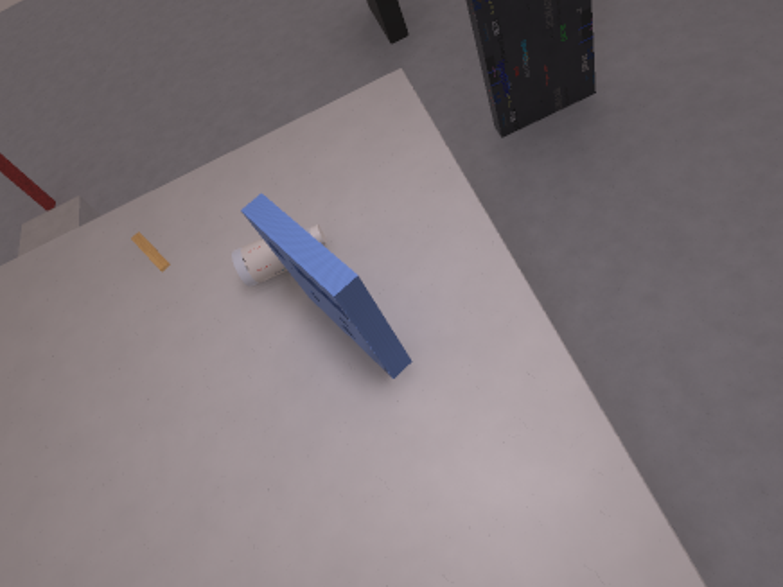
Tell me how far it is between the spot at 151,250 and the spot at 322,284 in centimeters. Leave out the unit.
54.4

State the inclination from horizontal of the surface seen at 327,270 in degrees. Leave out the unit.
0

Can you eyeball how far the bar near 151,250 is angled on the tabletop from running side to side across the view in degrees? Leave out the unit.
48

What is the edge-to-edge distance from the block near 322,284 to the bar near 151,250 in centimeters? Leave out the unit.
29.0

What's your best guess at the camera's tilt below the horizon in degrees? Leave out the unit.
50

